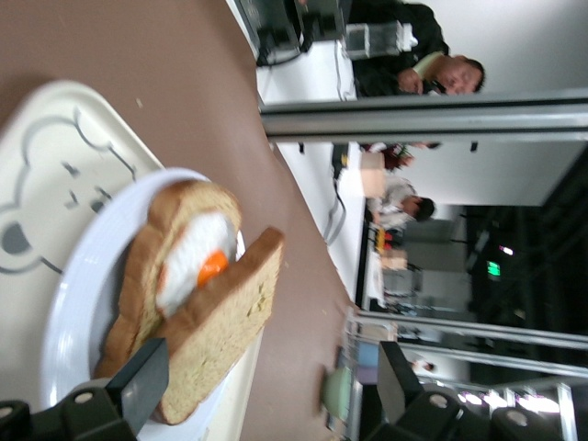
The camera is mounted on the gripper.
tool tip to the egg slice located at [203, 250] = 113 millimetres.
left/right shift for the plate located at [84, 308] = Left by 102 millimetres.
fingertip plane to the plate located at [84, 308] = 24 millimetres.
up-down alignment to the plate located at [84, 308], tool frame = Up by 16 millimetres.
the plain brown bread slice located at [211, 331] fingertip range = 101 millimetres.
